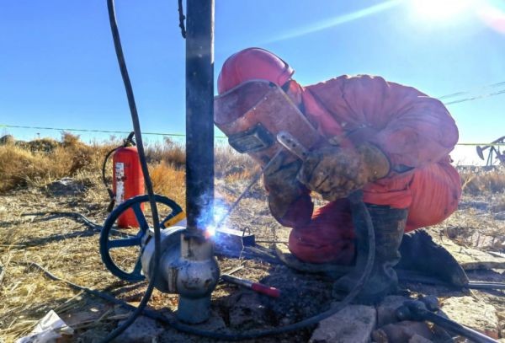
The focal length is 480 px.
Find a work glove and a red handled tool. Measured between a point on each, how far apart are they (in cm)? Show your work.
Work glove: pixel (342, 168), depth ~ 145.0 cm
Red handled tool: pixel (252, 286), depth ~ 168.8 cm
Offset across the image ~ 49.1 cm
Depth offset = 168.8 - 145.0 = 23.8 cm
Total distance = sqrt(offset across the image**2 + depth offset**2) = sqrt(49.1**2 + 23.8**2) = 54.6 cm
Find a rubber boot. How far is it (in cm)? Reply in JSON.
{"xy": [382, 252], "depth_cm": 167.2}
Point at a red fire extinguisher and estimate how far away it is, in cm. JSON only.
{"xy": [125, 179], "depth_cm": 280.6}
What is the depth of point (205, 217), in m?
1.395
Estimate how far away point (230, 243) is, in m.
2.170
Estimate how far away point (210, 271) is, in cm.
140.2
